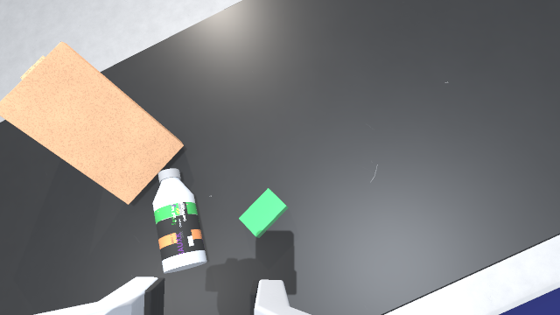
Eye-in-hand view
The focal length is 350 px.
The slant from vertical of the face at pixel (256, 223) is 90°.
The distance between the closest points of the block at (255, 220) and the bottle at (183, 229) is 5.5 cm.
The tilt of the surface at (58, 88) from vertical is 46°.
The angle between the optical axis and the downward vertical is 19°.
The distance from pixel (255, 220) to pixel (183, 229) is 9.6 cm.
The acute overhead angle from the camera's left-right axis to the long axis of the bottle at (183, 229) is 74°.
